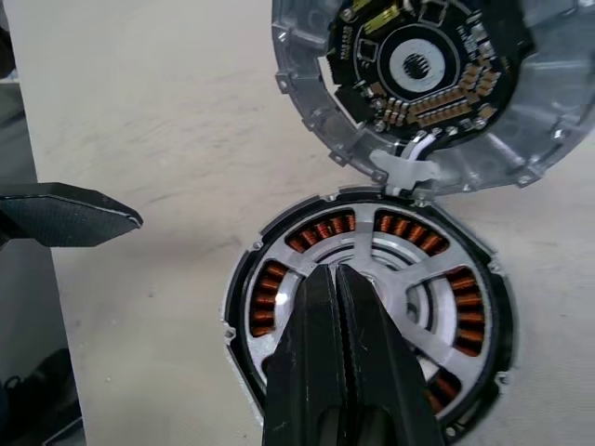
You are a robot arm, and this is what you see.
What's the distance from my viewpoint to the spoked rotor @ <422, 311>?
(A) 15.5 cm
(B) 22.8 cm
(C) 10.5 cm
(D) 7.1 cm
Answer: C
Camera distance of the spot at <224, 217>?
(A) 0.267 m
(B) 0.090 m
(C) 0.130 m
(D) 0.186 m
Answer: D
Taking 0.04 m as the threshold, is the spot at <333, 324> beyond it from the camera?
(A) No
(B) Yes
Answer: B
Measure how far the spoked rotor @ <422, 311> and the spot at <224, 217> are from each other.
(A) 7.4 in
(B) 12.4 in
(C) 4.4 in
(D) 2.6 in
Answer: C
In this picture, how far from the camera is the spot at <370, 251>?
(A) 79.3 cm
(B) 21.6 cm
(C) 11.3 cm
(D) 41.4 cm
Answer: C
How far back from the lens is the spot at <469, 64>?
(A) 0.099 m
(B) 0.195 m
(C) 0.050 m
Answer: A
